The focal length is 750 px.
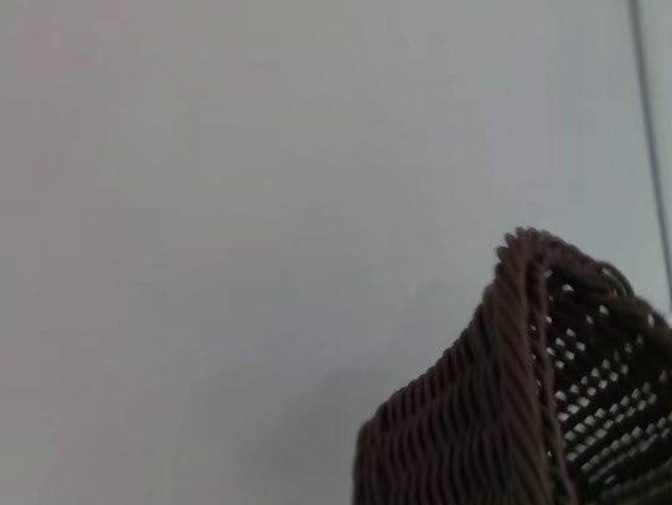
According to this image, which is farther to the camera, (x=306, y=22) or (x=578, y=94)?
(x=578, y=94)

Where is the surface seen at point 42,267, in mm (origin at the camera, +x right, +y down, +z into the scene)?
(-92, 5, 241)

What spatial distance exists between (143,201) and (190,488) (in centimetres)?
12.3

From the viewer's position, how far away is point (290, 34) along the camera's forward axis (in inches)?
10.09

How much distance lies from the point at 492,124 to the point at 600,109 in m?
0.07

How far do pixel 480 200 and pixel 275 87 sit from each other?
122 millimetres

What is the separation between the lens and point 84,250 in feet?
0.81

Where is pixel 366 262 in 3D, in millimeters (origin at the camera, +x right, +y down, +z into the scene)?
(13, 4, 315)

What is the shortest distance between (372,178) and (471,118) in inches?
2.11

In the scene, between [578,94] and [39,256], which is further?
[578,94]

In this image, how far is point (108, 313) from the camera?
0.26 metres

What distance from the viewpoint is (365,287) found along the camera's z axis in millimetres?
320

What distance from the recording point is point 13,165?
0.739ft

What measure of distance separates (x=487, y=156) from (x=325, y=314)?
0.329 feet

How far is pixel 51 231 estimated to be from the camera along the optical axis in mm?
238

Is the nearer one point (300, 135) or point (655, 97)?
point (300, 135)

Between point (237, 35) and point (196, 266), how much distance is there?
81 mm

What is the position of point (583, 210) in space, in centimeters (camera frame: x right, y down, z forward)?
(12.6, -2.2, 38.4)

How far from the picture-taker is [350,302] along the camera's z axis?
318 mm

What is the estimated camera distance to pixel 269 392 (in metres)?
0.31

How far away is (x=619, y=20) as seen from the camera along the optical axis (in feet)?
1.14
